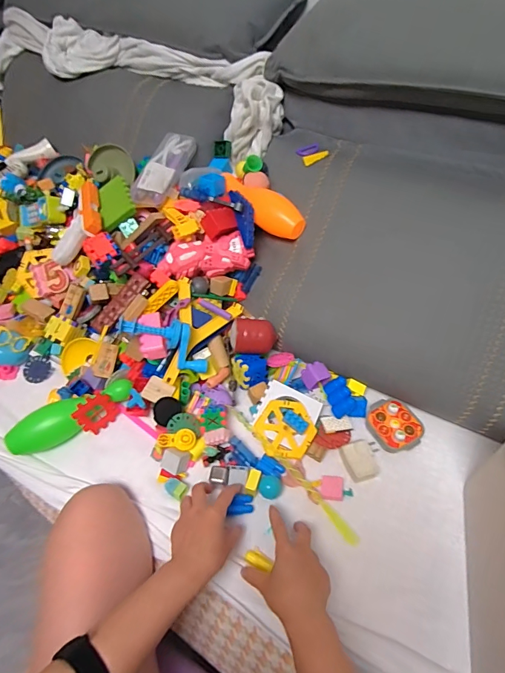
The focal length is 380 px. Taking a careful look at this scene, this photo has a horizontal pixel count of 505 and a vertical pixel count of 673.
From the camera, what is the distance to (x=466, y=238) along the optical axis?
0.603 m

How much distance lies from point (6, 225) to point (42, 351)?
0.292 metres

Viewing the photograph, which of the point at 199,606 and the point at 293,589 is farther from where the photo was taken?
the point at 199,606

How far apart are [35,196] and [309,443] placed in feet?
2.352

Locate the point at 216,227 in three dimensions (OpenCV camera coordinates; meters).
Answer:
(-0.062, -0.188, 0.658)

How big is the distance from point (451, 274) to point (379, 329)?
0.461 ft

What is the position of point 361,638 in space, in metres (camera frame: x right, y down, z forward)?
(0.137, 0.380, 0.478)

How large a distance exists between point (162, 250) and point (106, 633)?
55.7 cm

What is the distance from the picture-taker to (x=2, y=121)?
3.126 ft

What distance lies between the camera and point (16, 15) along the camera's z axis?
888 millimetres

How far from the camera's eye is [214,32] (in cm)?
70.6

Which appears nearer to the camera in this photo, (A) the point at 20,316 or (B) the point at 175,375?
(B) the point at 175,375

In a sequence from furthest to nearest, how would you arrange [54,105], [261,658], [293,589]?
[54,105] → [261,658] → [293,589]

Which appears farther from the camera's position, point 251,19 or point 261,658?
point 251,19

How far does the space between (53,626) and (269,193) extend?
0.690 metres

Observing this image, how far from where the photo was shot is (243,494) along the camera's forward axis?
22.43 inches

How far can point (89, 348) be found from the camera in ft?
2.287

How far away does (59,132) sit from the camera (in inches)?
33.42

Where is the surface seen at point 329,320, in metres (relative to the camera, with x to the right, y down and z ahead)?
(0.135, -0.028, 0.671)

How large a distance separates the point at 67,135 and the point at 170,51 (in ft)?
0.940

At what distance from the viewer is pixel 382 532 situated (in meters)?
0.545

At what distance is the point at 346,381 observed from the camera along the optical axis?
2.184 ft

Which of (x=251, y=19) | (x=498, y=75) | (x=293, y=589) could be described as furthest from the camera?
(x=251, y=19)
